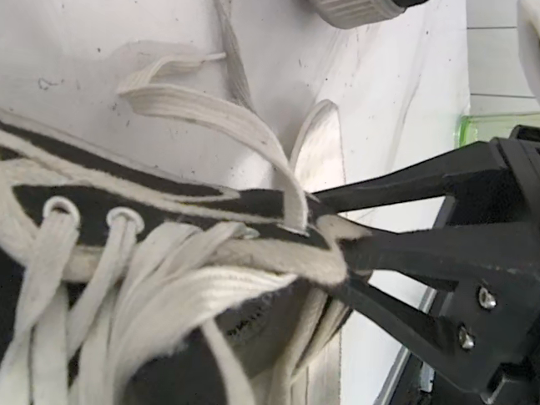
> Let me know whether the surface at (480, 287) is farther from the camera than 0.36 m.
No
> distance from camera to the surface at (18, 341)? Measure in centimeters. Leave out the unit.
9.8
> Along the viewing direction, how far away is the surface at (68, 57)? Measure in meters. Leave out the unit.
0.171
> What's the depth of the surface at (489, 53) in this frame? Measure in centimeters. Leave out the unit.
74.4
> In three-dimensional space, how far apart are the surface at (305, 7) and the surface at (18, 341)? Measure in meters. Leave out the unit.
0.263
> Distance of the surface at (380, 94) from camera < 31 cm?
No
